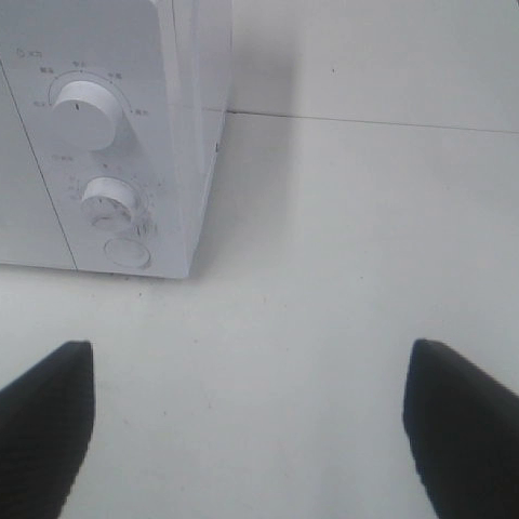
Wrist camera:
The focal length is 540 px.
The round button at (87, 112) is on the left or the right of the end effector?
Left.

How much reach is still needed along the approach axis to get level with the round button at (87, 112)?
20.7 cm.

